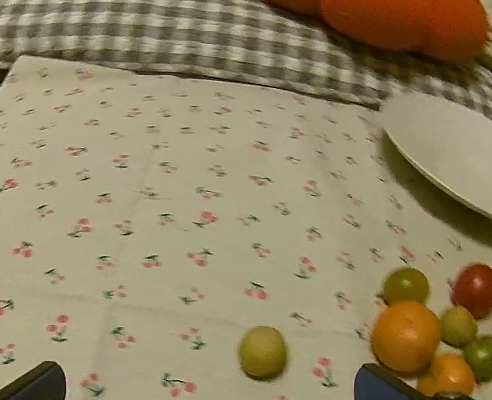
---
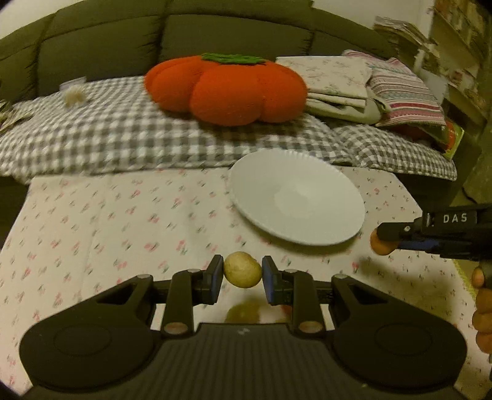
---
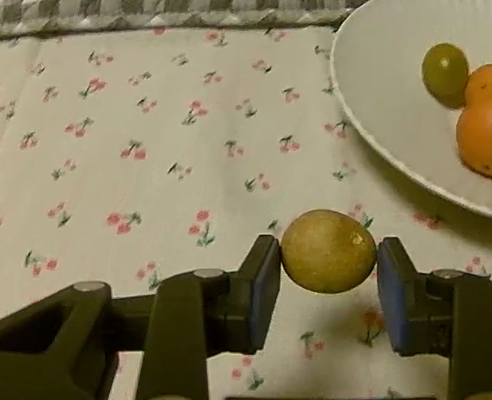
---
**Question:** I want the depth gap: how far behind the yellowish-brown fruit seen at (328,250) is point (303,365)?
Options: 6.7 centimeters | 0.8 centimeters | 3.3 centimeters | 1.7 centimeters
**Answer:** 6.7 centimeters

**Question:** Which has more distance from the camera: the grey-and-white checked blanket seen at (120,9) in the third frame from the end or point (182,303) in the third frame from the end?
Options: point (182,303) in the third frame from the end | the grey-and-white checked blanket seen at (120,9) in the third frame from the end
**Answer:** the grey-and-white checked blanket seen at (120,9) in the third frame from the end

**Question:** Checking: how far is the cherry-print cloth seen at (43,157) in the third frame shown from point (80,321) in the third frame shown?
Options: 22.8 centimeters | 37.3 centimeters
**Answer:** 22.8 centimeters

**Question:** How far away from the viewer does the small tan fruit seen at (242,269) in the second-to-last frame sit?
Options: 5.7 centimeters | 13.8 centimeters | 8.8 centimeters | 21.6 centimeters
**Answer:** 13.8 centimeters

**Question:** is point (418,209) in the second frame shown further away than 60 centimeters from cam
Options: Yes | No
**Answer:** No

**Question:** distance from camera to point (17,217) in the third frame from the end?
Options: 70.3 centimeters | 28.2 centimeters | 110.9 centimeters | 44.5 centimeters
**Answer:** 28.2 centimeters

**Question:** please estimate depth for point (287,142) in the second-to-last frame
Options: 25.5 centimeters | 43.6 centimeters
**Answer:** 43.6 centimeters

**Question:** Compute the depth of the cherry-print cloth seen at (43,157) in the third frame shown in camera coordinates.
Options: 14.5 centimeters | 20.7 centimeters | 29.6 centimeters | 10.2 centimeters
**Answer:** 29.6 centimeters

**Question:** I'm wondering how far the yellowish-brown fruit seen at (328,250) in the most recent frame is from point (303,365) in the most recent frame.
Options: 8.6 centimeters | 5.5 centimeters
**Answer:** 8.6 centimeters

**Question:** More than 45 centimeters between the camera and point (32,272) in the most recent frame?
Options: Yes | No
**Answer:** No

